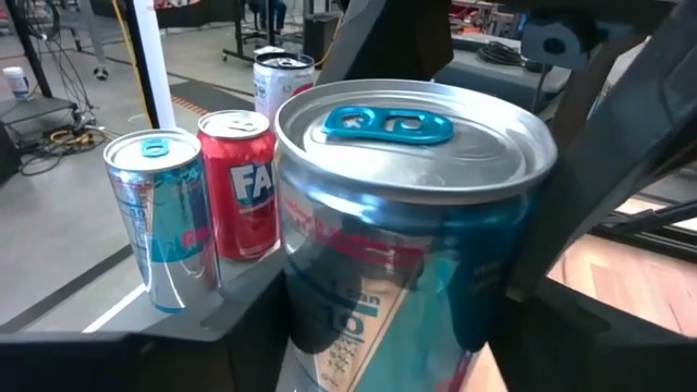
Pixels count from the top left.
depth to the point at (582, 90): 450 millimetres.
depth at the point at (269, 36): 4523 millimetres.
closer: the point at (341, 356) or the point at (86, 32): The point at (341, 356).
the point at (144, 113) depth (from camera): 2798 millimetres.
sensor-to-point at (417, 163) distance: 63 millimetres.
